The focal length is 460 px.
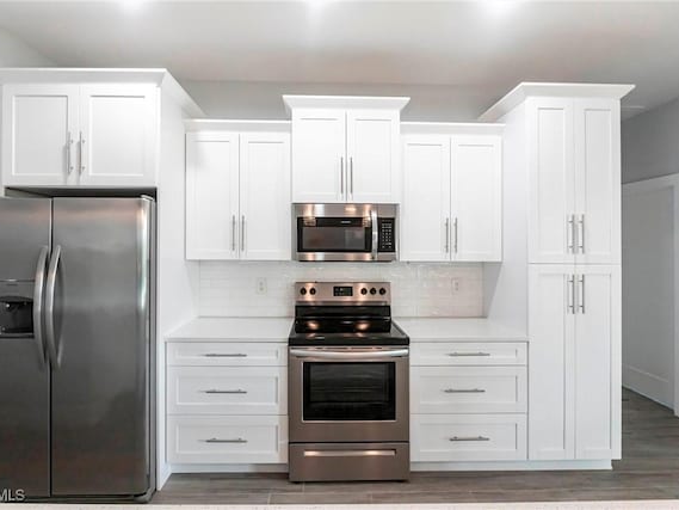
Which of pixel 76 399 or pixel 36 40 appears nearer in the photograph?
pixel 76 399

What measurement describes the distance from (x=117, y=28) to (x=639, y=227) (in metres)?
4.75

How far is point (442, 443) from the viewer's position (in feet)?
9.40

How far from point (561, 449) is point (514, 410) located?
0.38 meters

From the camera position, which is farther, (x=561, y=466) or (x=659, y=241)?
(x=659, y=241)

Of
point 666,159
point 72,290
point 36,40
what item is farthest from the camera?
point 666,159

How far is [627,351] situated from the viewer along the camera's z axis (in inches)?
189

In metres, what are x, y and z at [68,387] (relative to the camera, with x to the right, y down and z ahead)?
(-1.46, 0.71, 2.41)

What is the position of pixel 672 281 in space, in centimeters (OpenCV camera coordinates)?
(293, 23, 413)

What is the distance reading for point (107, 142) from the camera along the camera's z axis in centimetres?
257

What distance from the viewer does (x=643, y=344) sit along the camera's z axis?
4.55 m

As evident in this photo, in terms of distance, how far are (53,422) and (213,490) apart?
0.96m

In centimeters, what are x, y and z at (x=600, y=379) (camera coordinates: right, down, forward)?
(163, 77, 291)

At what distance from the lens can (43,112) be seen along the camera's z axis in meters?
2.57

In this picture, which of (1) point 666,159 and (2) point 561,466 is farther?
(1) point 666,159

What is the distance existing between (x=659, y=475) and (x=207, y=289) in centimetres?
326

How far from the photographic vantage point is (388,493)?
2.65 metres

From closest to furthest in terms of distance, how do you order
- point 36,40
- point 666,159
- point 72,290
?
1. point 72,290
2. point 36,40
3. point 666,159

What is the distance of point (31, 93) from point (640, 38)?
3700 millimetres

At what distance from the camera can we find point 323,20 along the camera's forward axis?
8.76ft

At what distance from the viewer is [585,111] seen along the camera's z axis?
2.92 metres

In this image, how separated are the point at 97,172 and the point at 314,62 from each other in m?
1.62

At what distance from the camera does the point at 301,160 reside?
10.0ft
